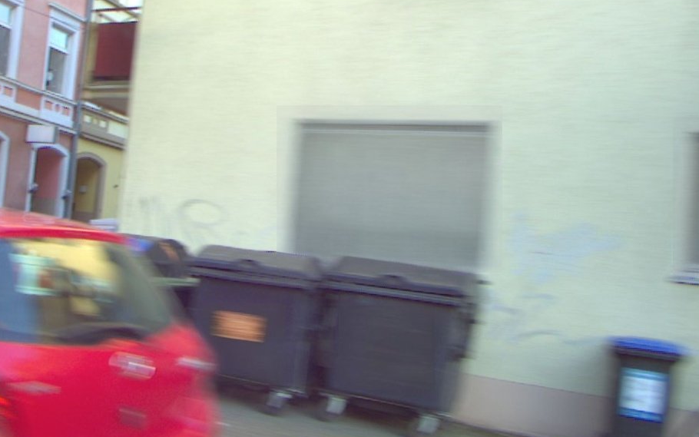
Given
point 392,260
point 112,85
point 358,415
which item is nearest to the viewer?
point 358,415

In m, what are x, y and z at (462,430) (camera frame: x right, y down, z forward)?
(1.05, 1.94, 7.32)

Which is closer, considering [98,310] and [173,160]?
[98,310]

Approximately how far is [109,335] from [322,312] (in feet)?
14.4

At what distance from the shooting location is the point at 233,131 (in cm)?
872

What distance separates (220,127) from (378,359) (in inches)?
139

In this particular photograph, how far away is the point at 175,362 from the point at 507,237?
5134 mm

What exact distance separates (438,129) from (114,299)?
5.26 metres

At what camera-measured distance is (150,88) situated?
30.1 feet

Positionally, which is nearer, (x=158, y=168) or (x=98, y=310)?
(x=98, y=310)

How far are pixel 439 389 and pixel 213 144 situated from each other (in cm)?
395

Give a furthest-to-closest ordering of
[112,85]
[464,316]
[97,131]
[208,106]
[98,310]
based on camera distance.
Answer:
[97,131]
[112,85]
[208,106]
[464,316]
[98,310]

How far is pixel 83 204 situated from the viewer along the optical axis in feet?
85.6

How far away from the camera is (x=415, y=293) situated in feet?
21.8

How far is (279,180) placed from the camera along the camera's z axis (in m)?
8.47

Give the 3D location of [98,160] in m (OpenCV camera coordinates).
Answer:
(-8.70, -2.00, 25.63)

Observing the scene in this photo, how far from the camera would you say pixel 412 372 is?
655cm

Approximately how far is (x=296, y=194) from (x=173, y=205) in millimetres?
1569

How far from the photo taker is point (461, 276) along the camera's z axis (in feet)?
25.2

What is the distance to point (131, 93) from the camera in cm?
1030

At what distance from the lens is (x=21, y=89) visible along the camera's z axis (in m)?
22.1

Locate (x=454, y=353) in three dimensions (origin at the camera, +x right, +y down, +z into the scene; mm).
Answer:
(870, 1105, 6548)

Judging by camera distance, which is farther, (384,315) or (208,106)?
(208,106)
